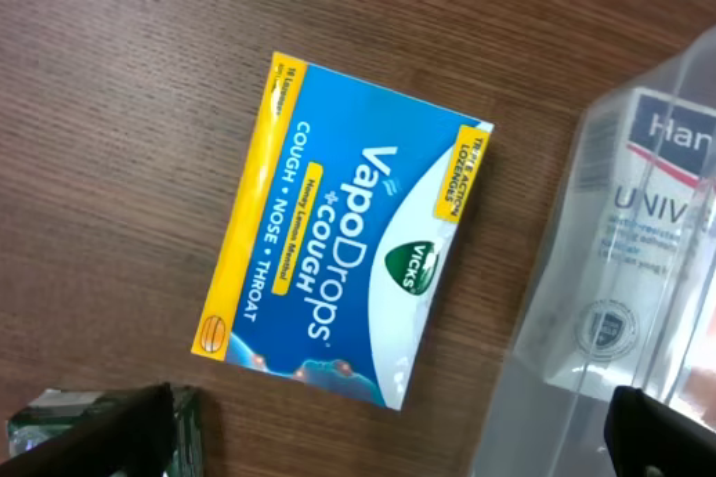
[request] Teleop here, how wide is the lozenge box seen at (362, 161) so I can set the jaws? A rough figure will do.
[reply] Approximately 7 centimetres.
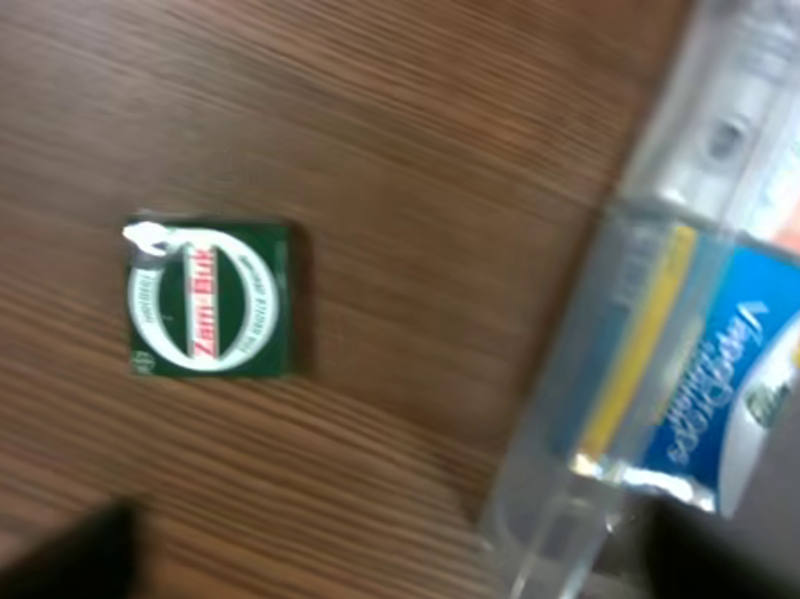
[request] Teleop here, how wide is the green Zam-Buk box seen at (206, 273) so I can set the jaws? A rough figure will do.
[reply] Approximately 6 centimetres.
